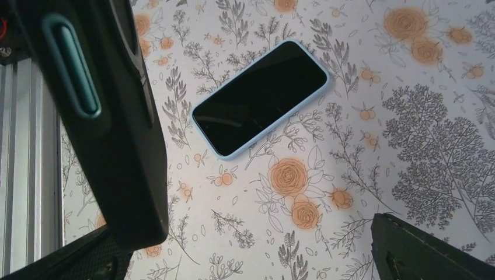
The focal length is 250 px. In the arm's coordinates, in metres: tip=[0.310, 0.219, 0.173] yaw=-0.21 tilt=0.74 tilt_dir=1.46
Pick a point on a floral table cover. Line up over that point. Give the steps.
Floral table cover: at (384, 149)
Spot straight below the gripper: (271, 222)
Gap right in the picture ≈ 0.117 m
Gap up in the picture ≈ 0.070 m
Picture right, in the arm's axes = (cos(yaw), sin(yaw)) = (cos(-0.21), sin(-0.21)) = (0.978, -0.208)
Picture up, in the arm's axes = (-sin(yaw), cos(yaw)) = (0.208, 0.978)
Move = gap right × picture right + gap up × picture up = 0.117 × (0.978, -0.208) + 0.070 × (0.208, 0.978) = (0.129, 0.044) m
Target = tip + move = (0.310, 0.219) + (0.129, 0.044) = (0.439, 0.263) m
Length of the move = √(0.129² + 0.044²) = 0.136 m
Lined up before moving (within 0.02 m)? 0.136 ≥ 0.02, so no
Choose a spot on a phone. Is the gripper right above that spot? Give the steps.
Phone: at (275, 86)
Spot straight below the gripper: (271, 222)
Gap right in the picture ≈ 0.010 m
Gap up in the picture ≈ 0.143 m
Picture right, in the arm's axes = (cos(yaw), sin(yaw)) = (cos(-0.21), sin(-0.21)) = (0.978, -0.208)
Picture up, in the arm's axes = (-sin(yaw), cos(yaw)) = (0.208, 0.978)
Move = gap right × picture right + gap up × picture up = 0.010 × (0.978, -0.208) + 0.143 × (0.208, 0.978) = (0.040, 0.138) m
Target = tip + move = (0.310, 0.219) + (0.040, 0.138) = (0.350, 0.357) m
Length of the move = √(0.040² + 0.138²) = 0.144 m
Lined up (within 0.02 m)? 0.144 ≥ 0.02, so no
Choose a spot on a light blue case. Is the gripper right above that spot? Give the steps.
Light blue case: at (226, 157)
Spot straight below the gripper: (271, 222)
Gap right in the picture ≈ -0.046 m
Gap up in the picture ≈ 0.066 m
Picture right, in the arm's axes = (cos(yaw), sin(yaw)) = (cos(-0.21), sin(-0.21)) = (0.978, -0.208)
Picture up, in the arm's axes = (-sin(yaw), cos(yaw)) = (0.208, 0.978)
Move = gap right × picture right + gap up × picture up = -0.046 × (0.978, -0.208) + 0.066 × (0.208, 0.978) = (-0.031, 0.074) m
Target = tip + move = (0.310, 0.219) + (-0.031, 0.074) = (0.279, 0.293) m
Length of the move = √((-0.031)² + 0.074²) = 0.080 m
Lined up (within 0.02 m)? 0.080 ≥ 0.02, so no
